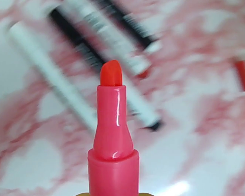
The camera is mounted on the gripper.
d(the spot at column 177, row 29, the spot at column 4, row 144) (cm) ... 21.3
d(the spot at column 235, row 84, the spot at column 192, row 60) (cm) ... 6.9
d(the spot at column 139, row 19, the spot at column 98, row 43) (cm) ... 5.5
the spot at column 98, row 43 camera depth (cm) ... 23.5
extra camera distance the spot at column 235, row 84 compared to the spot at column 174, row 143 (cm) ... 4.2
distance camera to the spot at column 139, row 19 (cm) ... 25.5
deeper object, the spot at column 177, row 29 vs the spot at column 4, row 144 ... spot at column 177, row 29
